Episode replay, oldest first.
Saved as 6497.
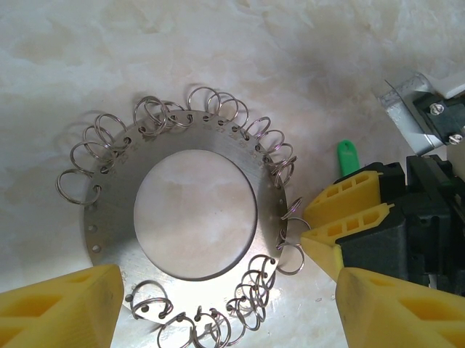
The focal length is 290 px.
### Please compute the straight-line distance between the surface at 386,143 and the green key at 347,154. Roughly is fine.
64 mm

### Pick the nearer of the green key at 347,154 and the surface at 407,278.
the surface at 407,278

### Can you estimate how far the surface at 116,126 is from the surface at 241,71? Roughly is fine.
104 mm

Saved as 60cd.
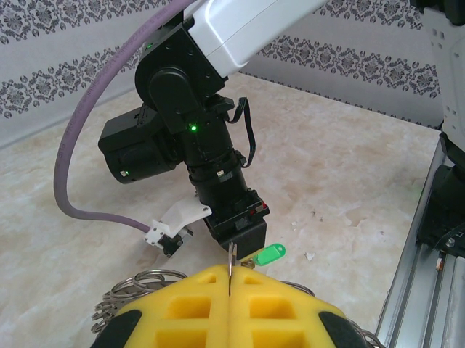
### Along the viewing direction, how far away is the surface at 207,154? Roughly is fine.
272 mm

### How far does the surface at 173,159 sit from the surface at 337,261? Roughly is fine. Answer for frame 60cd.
256 mm

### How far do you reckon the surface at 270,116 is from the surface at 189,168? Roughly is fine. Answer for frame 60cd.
415 mm

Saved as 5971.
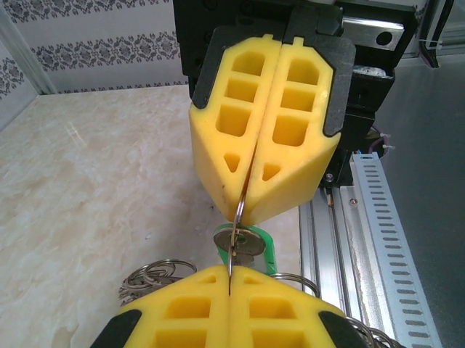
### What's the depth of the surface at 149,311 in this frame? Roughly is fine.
64 mm

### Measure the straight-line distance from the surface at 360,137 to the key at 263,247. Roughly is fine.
86 mm

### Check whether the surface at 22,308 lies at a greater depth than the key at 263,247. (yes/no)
yes

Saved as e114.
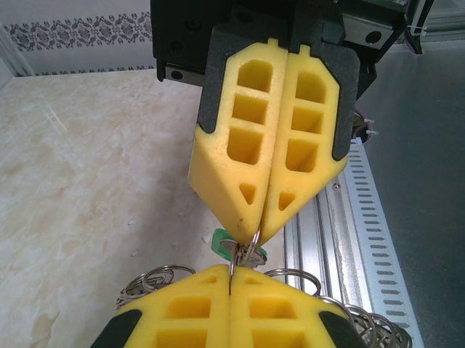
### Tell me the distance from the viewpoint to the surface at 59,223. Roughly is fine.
423 mm

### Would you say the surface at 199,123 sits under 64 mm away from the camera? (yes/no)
no

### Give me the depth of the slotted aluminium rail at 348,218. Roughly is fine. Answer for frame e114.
374 mm

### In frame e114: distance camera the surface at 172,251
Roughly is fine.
373 mm

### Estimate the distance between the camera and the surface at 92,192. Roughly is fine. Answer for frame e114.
457 mm

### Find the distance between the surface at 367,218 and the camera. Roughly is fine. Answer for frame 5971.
385 mm

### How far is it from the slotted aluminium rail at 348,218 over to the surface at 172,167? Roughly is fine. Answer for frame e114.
278 mm

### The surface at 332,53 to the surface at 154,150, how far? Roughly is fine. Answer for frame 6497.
199 mm

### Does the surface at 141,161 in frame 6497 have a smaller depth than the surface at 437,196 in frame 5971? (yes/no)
yes

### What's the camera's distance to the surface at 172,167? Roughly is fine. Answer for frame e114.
473 mm

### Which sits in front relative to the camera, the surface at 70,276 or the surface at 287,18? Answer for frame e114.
the surface at 287,18

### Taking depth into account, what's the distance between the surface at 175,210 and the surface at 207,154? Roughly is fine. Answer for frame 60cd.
85 mm

